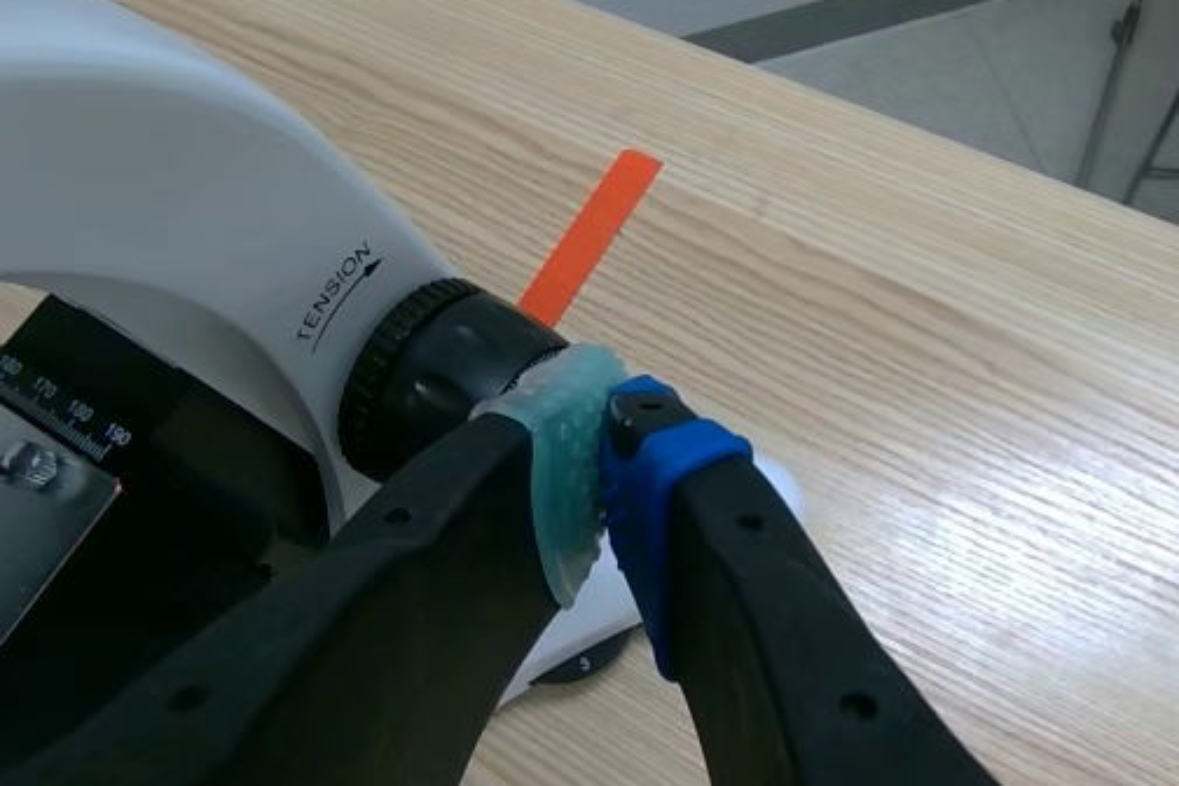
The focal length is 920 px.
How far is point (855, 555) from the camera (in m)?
0.339
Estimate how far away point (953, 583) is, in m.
0.332
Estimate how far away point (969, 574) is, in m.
0.333
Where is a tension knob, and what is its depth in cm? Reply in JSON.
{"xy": [431, 375], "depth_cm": 20.5}
